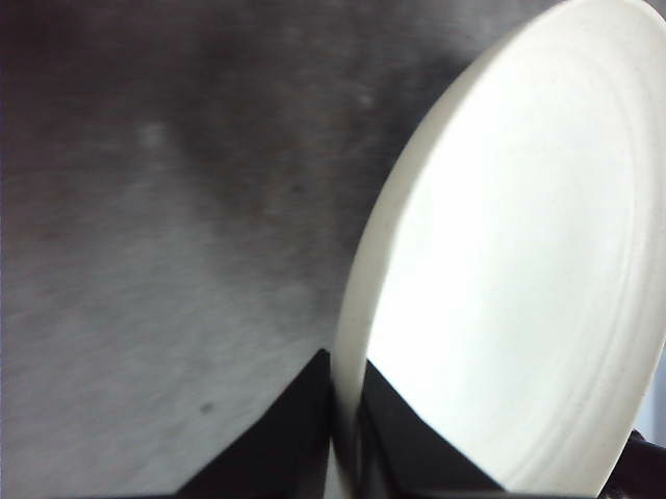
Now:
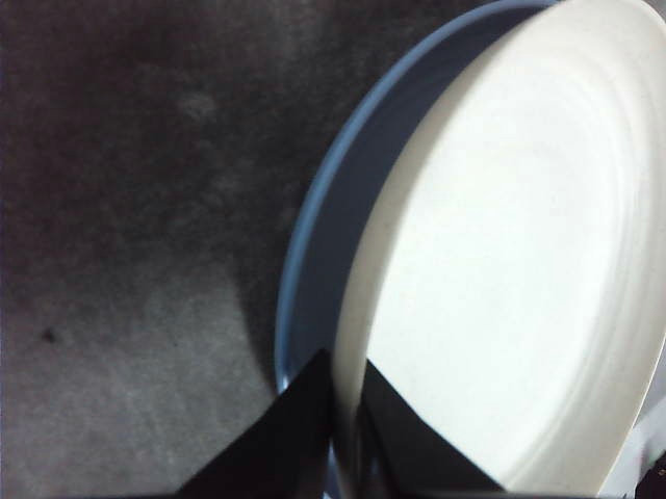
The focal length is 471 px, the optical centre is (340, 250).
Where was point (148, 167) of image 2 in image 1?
[346, 124]
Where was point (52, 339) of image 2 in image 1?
[301, 190]
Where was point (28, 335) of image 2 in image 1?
[294, 185]
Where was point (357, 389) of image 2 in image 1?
on the gripper
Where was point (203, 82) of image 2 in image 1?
[370, 92]
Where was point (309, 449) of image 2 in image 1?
on the gripper
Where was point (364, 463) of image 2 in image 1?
on the gripper
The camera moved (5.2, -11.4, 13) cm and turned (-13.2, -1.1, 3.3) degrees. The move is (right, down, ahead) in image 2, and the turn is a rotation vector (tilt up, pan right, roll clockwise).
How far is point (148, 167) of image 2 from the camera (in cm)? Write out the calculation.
Match in image 1: (346, 124)
Lens distortion: small
With the camera's turn undone = (346, 124) rotated by (13.2, 1.1, -3.3) degrees = (345, -3)
Disparity in x = 345 − 148 = 197 px
Pixels from centre = 345 − 340 = 5 px
Depth = (focal length × move right − pixels from centre × move ahead) ÷ disparity = (471 × 5.2 − 5 × 13) ÷ 197 = (2449.2 − 65) ÷ 197 = 2384.2 ÷ 197 = 12.1 cm
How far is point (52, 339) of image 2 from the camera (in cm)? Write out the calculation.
Match in image 1: (301, 190)
Lens distortion: small
With the camera's turn undone = (301, 190) rotated by (13.2, 1.1, -3.3) degrees = (301, 77)
Disparity in y = 77 − 339 = -262 px
Pixels from centre = 77 − 250 = -173 px
Depth = (focal length × move down − pixels from centre × move ahead) ÷ disparity = (471 × (-11.4) − (-173) × 13) ÷ (-262) = (-5369.4 − (-2249)) ÷ (-262) = -3120.4 ÷ (-262) = 11.9 cm
